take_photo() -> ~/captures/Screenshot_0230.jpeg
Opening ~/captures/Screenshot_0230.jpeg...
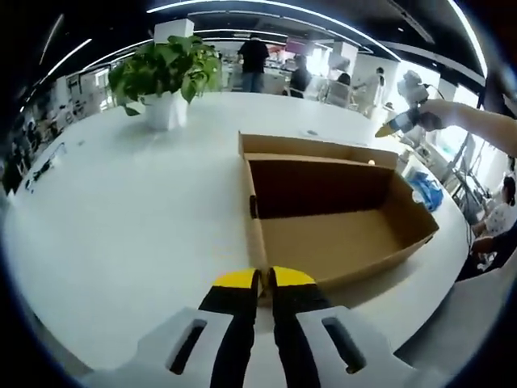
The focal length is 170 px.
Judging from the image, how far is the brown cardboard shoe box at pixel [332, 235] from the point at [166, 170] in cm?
33.1cm
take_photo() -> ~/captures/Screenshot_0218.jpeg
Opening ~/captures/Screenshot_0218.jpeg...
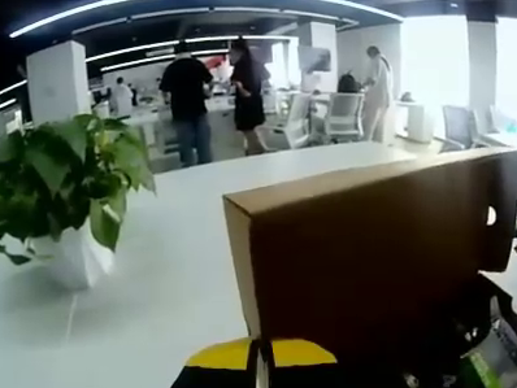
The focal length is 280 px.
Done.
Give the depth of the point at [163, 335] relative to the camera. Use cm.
31.8cm
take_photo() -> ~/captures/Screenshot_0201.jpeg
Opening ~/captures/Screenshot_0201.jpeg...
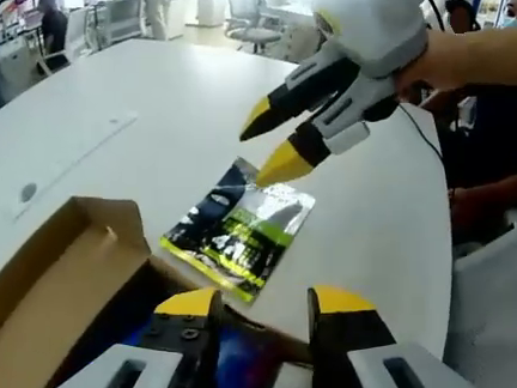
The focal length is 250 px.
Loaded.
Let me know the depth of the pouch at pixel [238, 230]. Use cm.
28.2cm
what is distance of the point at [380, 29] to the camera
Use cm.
11.7cm
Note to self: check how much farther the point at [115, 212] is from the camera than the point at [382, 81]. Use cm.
2.9cm
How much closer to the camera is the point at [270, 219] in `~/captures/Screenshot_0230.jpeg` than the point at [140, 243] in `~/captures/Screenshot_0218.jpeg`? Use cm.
28.2cm
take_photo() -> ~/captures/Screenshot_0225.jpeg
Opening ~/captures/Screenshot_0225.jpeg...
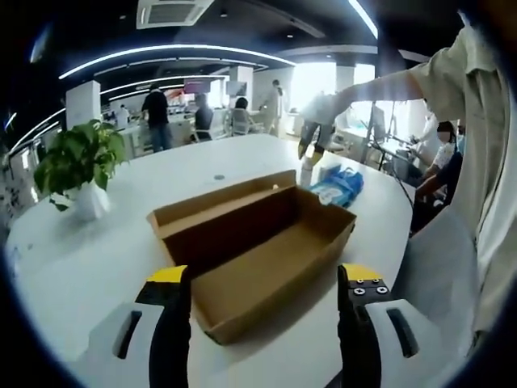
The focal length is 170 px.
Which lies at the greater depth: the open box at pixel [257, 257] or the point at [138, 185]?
The point at [138, 185]
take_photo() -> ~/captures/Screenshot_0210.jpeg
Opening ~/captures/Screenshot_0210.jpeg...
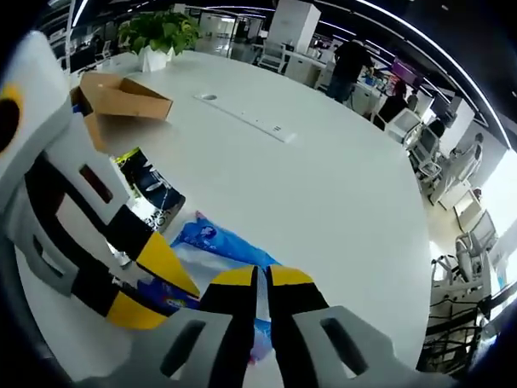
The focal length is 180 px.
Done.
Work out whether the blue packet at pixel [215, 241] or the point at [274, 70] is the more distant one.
The point at [274, 70]
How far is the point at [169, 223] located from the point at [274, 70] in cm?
325.1cm
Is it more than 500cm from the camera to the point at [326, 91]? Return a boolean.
False
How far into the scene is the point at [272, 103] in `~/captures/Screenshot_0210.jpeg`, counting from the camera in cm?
48.9cm
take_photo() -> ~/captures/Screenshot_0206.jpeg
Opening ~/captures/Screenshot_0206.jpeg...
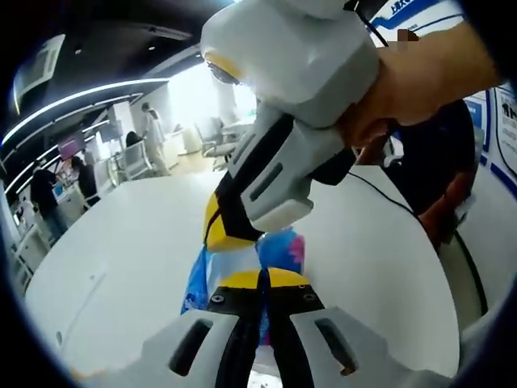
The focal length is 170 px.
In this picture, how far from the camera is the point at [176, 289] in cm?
18.3cm
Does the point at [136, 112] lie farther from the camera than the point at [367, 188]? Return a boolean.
True
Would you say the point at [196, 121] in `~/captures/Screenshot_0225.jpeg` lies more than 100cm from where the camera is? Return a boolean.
True
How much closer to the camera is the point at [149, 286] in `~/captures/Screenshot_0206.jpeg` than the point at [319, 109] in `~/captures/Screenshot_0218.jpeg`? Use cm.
289.2cm
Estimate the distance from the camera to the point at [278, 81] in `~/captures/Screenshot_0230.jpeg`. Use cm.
254.0cm
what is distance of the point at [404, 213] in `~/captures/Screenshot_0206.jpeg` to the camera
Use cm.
23.2cm
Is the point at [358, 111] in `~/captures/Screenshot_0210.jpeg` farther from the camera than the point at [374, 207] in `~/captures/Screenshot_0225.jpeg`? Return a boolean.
True
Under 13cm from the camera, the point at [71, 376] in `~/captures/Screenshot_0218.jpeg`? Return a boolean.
False
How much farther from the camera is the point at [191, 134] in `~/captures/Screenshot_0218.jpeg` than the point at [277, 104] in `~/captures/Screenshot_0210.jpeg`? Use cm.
219.8cm
